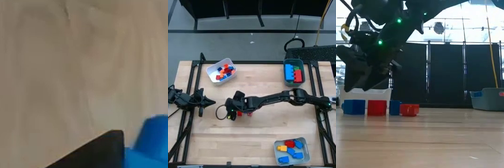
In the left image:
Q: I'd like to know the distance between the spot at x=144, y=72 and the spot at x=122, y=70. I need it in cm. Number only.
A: 1.1
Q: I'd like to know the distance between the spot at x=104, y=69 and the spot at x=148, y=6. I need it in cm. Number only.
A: 4.6
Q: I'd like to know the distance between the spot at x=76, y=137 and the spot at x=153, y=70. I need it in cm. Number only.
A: 5.2
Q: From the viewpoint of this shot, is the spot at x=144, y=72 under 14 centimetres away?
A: nope
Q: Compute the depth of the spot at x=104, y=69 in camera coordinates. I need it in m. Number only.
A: 0.182
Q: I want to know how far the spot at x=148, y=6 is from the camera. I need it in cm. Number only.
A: 19.3
